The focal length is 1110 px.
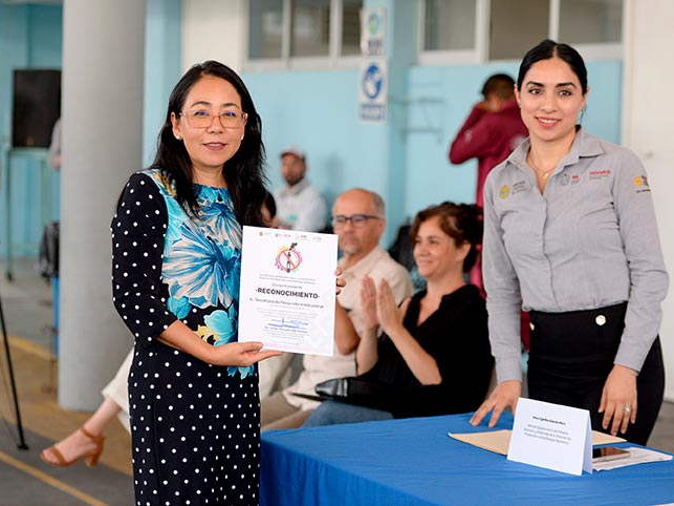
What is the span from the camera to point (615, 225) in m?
2.68

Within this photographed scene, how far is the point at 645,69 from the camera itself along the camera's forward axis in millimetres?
6605

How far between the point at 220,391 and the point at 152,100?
936 cm

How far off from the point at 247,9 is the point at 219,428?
835 cm

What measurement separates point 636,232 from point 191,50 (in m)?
8.82

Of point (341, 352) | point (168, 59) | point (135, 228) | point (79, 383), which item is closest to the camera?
point (135, 228)

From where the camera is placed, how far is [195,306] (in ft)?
7.48

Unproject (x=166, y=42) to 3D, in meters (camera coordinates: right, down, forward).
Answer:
(-1.70, -2.09, 11.02)

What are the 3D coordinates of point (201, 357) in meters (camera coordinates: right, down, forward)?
(-0.27, 0.21, 2.23)

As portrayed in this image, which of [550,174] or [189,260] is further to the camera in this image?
[550,174]

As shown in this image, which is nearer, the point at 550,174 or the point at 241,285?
the point at 241,285

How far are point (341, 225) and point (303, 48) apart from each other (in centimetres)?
575

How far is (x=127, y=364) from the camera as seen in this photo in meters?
4.38

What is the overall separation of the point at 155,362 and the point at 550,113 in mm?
1124

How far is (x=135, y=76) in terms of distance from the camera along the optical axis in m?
5.88

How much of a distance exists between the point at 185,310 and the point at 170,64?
30.0 feet

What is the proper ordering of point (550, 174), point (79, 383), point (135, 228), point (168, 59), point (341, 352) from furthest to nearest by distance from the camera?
point (168, 59) > point (79, 383) > point (341, 352) > point (550, 174) > point (135, 228)

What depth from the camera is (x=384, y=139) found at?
849 centimetres

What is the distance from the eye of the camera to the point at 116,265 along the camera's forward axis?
7.32 feet

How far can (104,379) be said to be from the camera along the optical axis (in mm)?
5903

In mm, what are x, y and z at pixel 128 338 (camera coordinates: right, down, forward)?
(-1120, 459, 5954)

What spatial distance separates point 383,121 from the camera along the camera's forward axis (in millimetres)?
8437

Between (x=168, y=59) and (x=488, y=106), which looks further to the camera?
(x=168, y=59)
